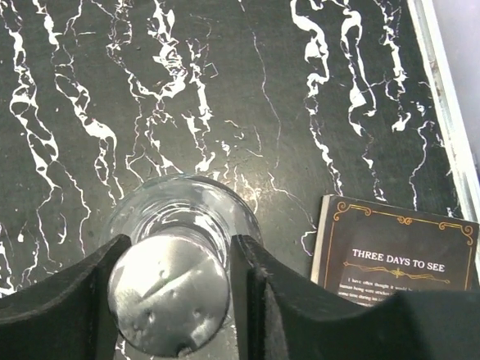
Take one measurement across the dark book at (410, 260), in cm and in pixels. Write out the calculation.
Actual span ≈ 15.0 cm
Edge pixels: (315, 243), (475, 273)
Apparent span = √((475 - 315)² + (273 - 243)²) = 163 px
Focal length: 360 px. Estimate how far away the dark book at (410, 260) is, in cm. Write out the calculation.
Depth = focal length × actual span / apparent span = 360 × 15.0 / 163 = 33.1 cm
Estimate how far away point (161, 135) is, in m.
0.331
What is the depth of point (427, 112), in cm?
33.7
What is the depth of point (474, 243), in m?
0.320
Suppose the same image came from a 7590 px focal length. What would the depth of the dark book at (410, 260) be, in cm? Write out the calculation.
Depth = focal length × actual span / apparent span = 7590 × 15.0 / 163 = 698.5 cm
